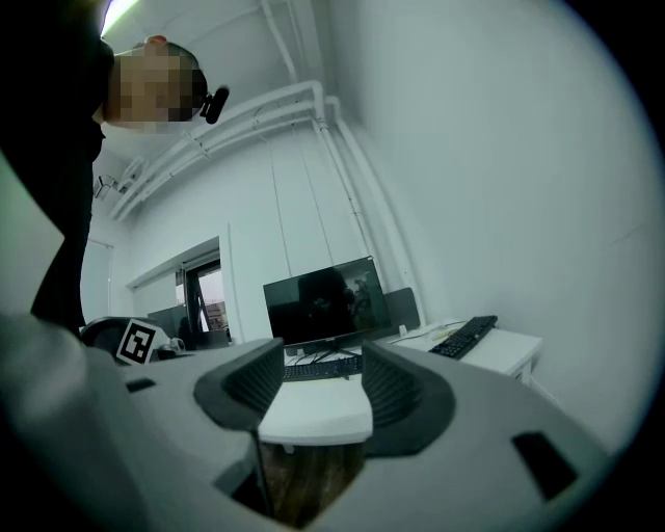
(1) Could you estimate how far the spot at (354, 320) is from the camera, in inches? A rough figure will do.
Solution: It's 29 in away.
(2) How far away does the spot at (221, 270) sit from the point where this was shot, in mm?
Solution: Maybe 1101 mm.
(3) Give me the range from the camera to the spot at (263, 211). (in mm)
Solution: 1171 mm or so.
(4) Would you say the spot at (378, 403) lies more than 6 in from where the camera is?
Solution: No
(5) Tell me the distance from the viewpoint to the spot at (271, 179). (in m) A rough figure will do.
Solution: That's 1.22 m.
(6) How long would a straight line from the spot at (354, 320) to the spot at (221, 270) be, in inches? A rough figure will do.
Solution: Estimated: 41 in.
